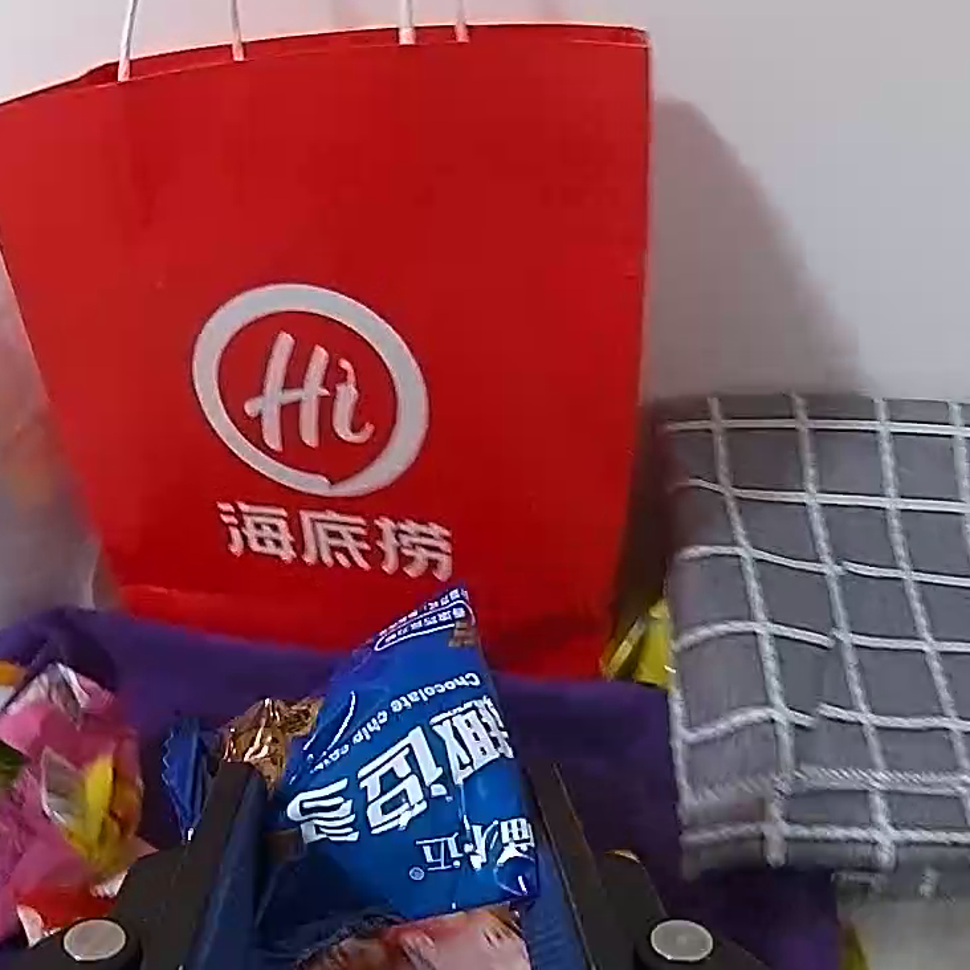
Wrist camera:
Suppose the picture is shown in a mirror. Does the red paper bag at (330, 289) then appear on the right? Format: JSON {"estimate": "yes"}
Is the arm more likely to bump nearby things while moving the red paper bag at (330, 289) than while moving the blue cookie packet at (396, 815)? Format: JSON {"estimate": "yes"}
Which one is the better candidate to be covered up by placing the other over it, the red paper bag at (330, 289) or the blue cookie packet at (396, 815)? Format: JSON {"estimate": "the blue cookie packet"}
